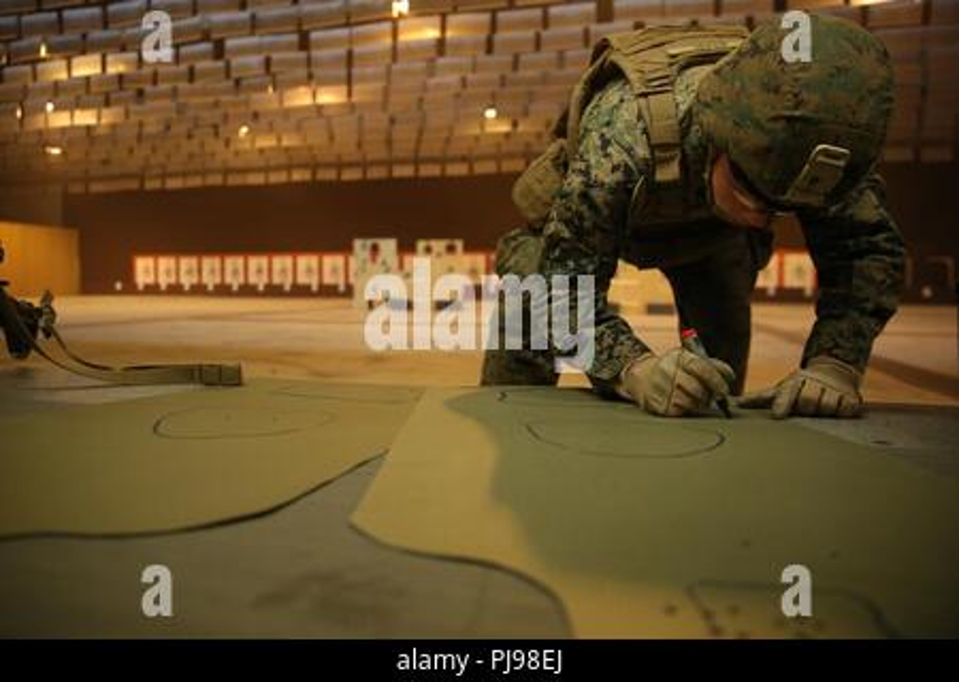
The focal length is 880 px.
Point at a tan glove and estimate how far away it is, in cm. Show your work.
Position in the image: (813, 393)
Edges: (738, 403), (859, 382)
Span in pixels = √((859 - 738)² + (403 - 382)²) = 123 px
Physical span ≈ 18.8 cm
Depth = focal length × physical span / span in pixels = 880 × 18.8 / 123 = 134.5 cm
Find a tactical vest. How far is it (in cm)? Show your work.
Position in the image: (655, 109)
Edges: (538, 222), (710, 26)
Span in pixels = √((710 - 538)² + (222 - 26)²) = 261 px
Physical span ≈ 41.8 cm
Depth = focal length × physical span / span in pixels = 880 × 41.8 / 261 = 140.9 cm
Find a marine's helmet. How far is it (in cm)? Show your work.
Position in the image: (800, 111)
Edges: (714, 152), (889, 67)
Span in pixels = √((889 - 714)² + (152 - 67)²) = 195 px
Physical span ≈ 25.3 cm
Depth = focal length × physical span / span in pixels = 880 × 25.3 / 195 = 114.2 cm
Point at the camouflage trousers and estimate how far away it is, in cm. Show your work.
Position in the image: (693, 295)
Edges: (486, 350), (755, 284)
Span in pixels = √((755 - 486)² + (350 - 284)²) = 277 px
Physical span ≈ 55.3 cm
Depth = focal length × physical span / span in pixels = 880 × 55.3 / 277 = 175.7 cm
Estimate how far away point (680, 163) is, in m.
1.326
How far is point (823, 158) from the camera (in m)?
1.131
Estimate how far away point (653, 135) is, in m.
1.305
